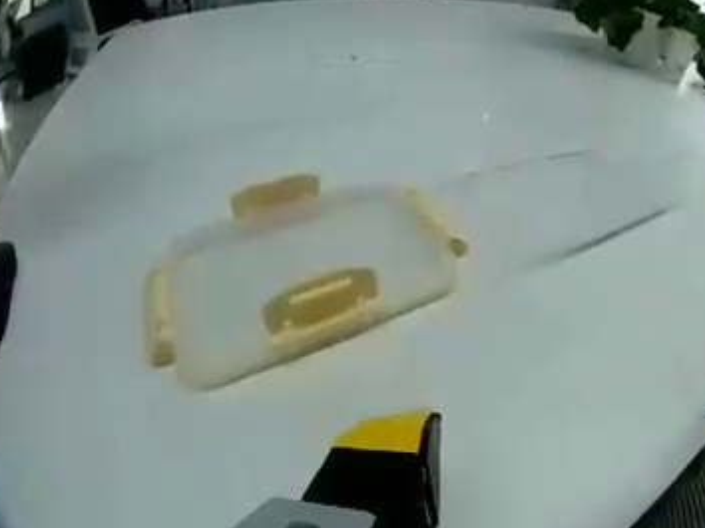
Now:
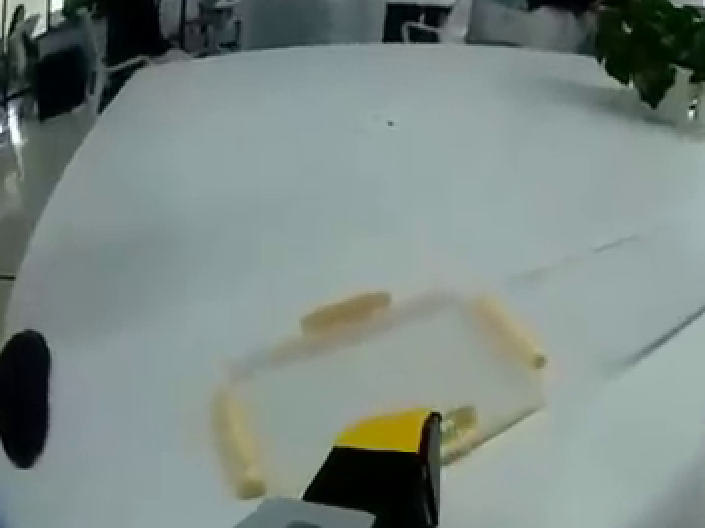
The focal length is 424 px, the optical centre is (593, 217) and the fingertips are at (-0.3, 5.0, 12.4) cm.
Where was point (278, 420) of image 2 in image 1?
[202, 294]
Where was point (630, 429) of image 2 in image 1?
[547, 319]
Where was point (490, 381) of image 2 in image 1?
[407, 264]
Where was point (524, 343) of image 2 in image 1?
[443, 229]
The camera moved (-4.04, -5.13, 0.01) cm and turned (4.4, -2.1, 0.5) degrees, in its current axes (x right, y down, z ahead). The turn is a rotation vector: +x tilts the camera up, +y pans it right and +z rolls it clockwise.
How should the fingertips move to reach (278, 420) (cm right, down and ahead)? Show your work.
Match in image 1: (202, 294)
Lens distortion: too large to triangulate
Depth: about 16.0 cm
Right of the camera: about -16.9 cm
Down from the camera: about 10.9 cm
Offset = (right, down, depth) - fingertips = (-16.9, 10.9, 16.0) - (-0.3, 5.0, 12.4) = (-16.6, 5.9, 3.6) cm
Is that point where the fingertips would close? no
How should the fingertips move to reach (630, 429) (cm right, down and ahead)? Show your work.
Match in image 1: (547, 319)
Lens distortion: too large to triangulate
Depth: about 23.3 cm
Right of the camera: about 2.2 cm
Down from the camera: about 12.8 cm
Offset = (right, down, depth) - fingertips = (2.2, 12.8, 23.3) - (-0.3, 5.0, 12.4) = (2.5, 7.8, 10.9) cm
Is that point where the fingertips would close? no
